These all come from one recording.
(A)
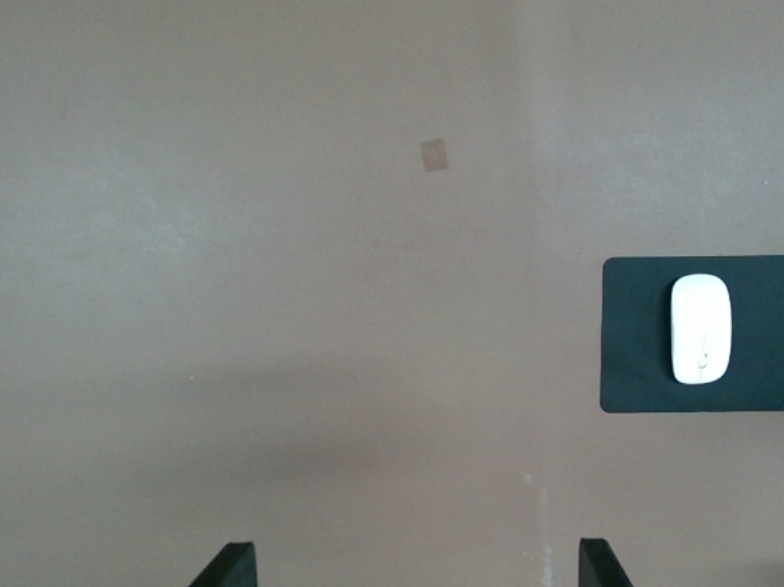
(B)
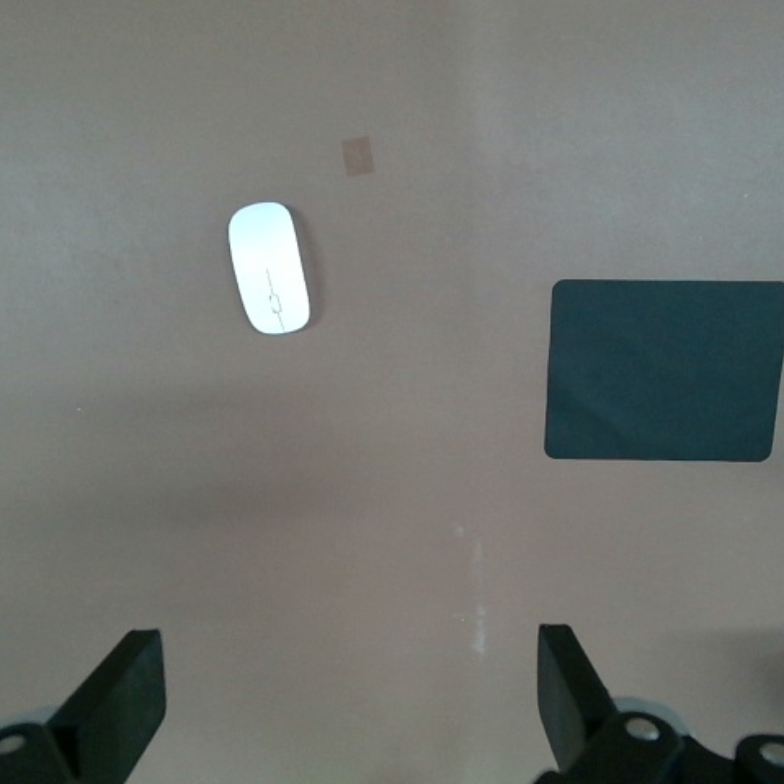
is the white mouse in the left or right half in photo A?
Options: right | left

right

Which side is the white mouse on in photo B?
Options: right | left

left

